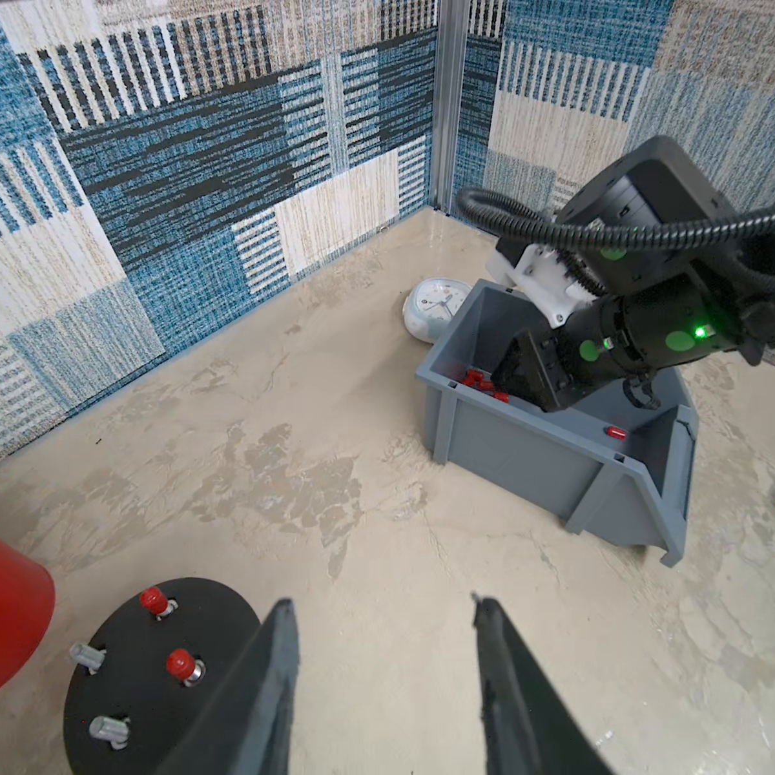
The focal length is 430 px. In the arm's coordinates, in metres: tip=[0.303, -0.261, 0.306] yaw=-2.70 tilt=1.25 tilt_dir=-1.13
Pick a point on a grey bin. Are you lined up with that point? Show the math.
Grey bin: pixel (614, 485)
Going straight down, the gripper lands at: (400, 769)
Gap right in the image ≈ 0.172 m
Gap up in the image ≈ 0.151 m
Image right, in the arm's axes = (cos(yaw), sin(yaw)) = (cos(-2.70), sin(-2.70)) = (-0.904, -0.427)
Image up, in the arm's axes = (-sin(yaw), cos(yaw)) = (0.427, -0.904)
Move = gap right × image right + gap up × image up = 0.172 × (-0.904, -0.427) + 0.151 × (0.427, -0.904) = (-0.091, -0.210) m
Goal = tip + move = (0.303, -0.261) + (-0.091, -0.210) = (0.212, -0.471) m
Distance to move = √((-0.091)² + (-0.210)²) = 0.229 m
Lined up (within 0.02 m)? 0.229 ≥ 0.02, so no
